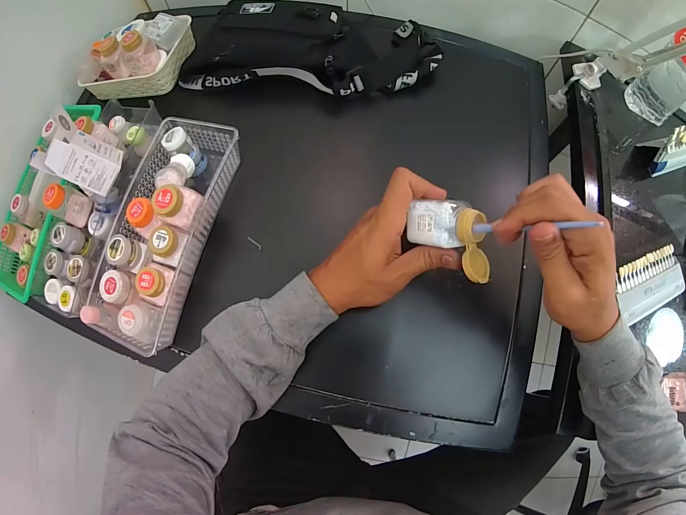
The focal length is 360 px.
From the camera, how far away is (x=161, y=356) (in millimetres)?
370

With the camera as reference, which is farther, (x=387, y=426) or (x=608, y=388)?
(x=387, y=426)

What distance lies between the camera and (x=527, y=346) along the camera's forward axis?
367mm

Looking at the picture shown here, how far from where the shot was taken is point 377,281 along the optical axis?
12.18 inches

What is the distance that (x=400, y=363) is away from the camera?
367 mm

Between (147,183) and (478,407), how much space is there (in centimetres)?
47.1

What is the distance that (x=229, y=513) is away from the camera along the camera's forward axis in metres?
0.424

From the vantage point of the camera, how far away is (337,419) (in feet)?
1.156

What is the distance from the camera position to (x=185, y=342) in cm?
39.1

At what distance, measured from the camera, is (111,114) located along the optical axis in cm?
40.0

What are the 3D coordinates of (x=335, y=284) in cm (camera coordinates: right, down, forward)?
(-0.6, 2.4, 31.7)

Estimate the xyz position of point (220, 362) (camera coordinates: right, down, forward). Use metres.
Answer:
(-0.115, 0.096, 0.306)

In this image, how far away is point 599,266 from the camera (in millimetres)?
203

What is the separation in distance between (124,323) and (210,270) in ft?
0.455

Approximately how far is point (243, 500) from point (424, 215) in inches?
18.34

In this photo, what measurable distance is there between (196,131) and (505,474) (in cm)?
67.1

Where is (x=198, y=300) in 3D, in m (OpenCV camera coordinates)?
(-0.179, 0.051, 0.409)

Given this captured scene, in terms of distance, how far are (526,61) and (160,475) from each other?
29.09 inches

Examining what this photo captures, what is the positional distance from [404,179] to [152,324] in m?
0.282
